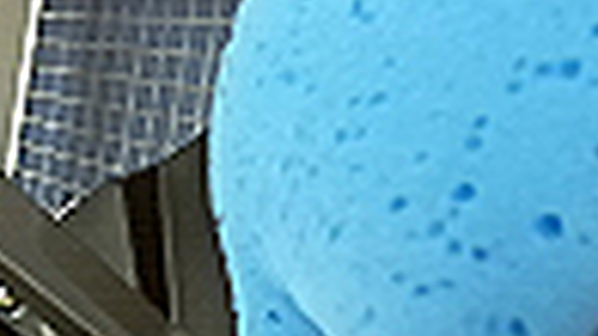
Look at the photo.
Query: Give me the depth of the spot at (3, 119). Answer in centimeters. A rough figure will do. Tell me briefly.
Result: Along the camera's viewing axis, the spot at (3, 119) is 99 centimeters out.
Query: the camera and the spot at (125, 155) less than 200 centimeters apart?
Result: Yes
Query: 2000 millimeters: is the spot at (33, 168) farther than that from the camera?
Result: No
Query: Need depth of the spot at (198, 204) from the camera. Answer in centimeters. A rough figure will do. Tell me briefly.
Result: The spot at (198, 204) lies at roughly 54 centimeters from the camera.
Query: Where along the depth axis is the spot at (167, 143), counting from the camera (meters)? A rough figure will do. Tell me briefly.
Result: The camera is separated from the spot at (167, 143) by 0.83 meters.
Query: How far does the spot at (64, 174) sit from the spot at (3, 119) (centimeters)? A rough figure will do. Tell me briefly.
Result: The distance separating the spot at (3, 119) and the spot at (64, 174) is roughly 17 centimeters.
